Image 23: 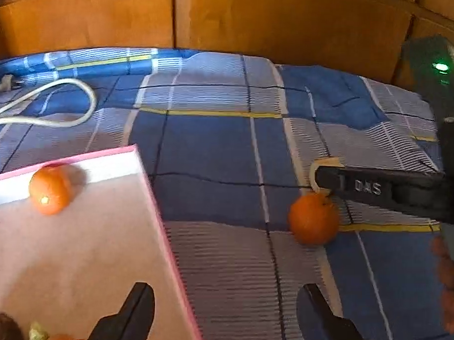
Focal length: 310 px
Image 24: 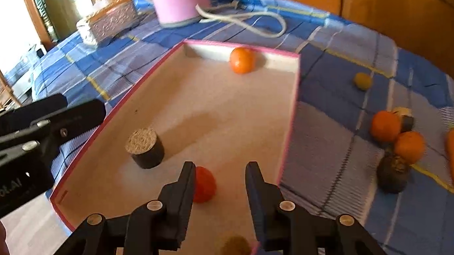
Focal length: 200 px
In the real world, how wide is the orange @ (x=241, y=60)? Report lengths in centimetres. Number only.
3.5
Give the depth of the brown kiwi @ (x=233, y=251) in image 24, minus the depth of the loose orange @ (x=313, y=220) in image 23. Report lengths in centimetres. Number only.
-10.5
